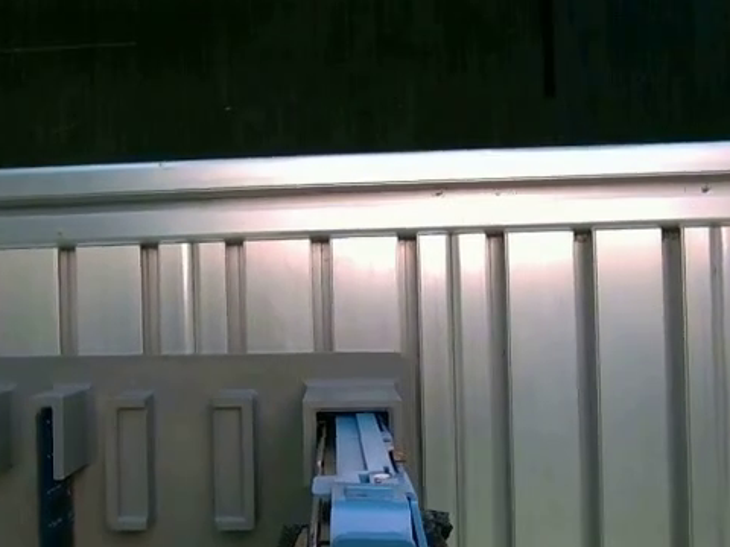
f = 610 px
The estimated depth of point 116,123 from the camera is 42.7 inches.
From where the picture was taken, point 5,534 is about 10.1 inches away.
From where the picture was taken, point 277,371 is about 10.5 inches away.
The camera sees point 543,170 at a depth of 11.1 inches.
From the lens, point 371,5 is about 44.0 inches away.
